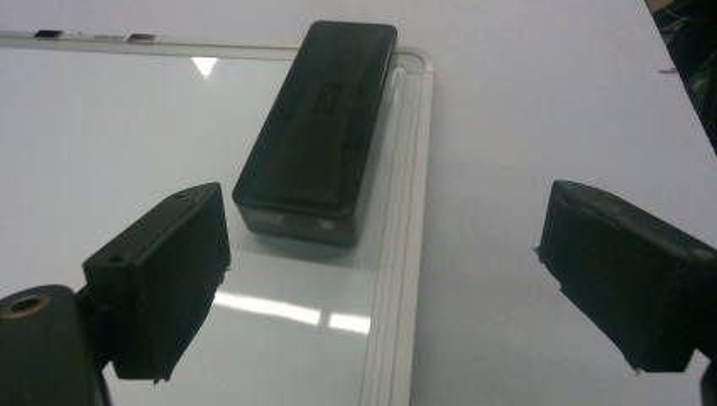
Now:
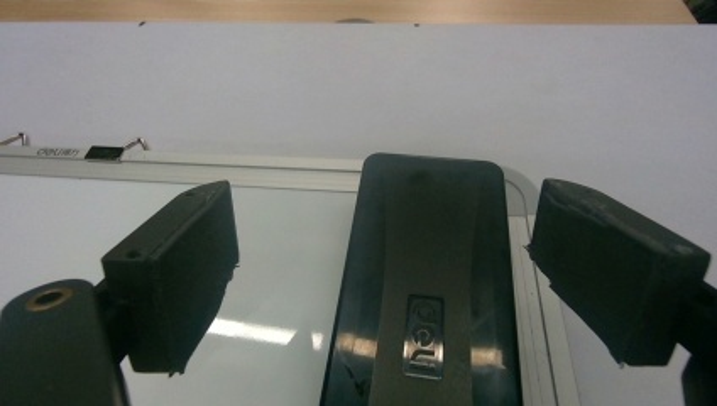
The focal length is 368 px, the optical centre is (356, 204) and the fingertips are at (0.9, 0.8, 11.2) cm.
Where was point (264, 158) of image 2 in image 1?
[253, 41]
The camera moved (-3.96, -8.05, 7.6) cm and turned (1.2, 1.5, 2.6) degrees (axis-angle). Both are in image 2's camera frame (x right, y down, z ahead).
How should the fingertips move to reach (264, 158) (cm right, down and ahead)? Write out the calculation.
Match in image 1: (253, 41)
Lens distortion: small
With the camera's turn undone = (253, 41) rotated by (-1.2, -1.5, -2.6) degrees = (236, 54)
Parallax in y = 54 - 158 = -104 px
Pixels from centre = 54 - 204 = -150 px
Depth = (focal length * move down - pixels from centre * move ahead) / parallax = (368 * (-8.05) - (-150) * 7.6) / (-104) = (-2962.4 - (-1140)) / (-104) = -1822.4 / (-104) = 17.5 cm
Right of the camera = (x - centre x) * depth / focal length = (264 - 356) * 17.5 / 368 = -4.4 cm
Down from the camera = (y - centre y) * depth / focal length = (158 - 204) * 17.5 / 368 = -2.2 cm
From the fingertips = (right, down, depth) - fingertips = (-4.4, -2.2, 17.5) - (0.9, 0.8, 11.2) = (-5.3, -3.0, 6.3) cm
Would the fingertips close on that exact spot? no
